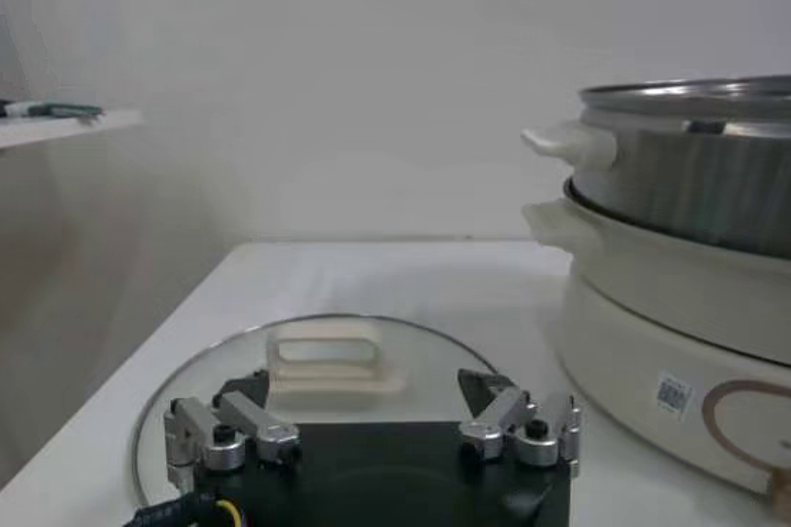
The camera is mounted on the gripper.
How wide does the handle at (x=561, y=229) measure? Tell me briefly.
Just about 3.0 cm.
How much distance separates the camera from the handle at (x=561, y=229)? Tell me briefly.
Estimated at 31.8 cm.
